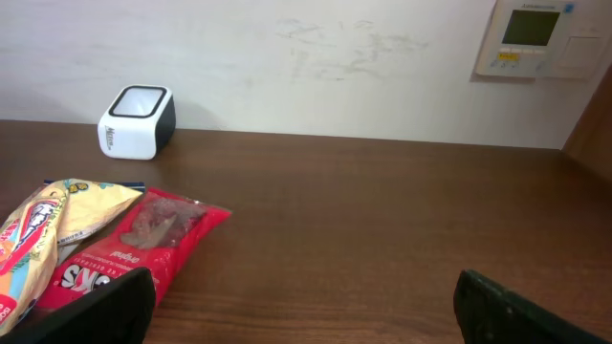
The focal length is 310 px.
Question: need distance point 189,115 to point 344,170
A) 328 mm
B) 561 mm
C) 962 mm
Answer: A

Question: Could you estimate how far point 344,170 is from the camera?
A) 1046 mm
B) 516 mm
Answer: B

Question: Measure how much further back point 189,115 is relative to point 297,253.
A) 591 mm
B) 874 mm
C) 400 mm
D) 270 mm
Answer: D

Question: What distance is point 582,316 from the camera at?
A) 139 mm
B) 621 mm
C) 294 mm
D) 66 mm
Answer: C

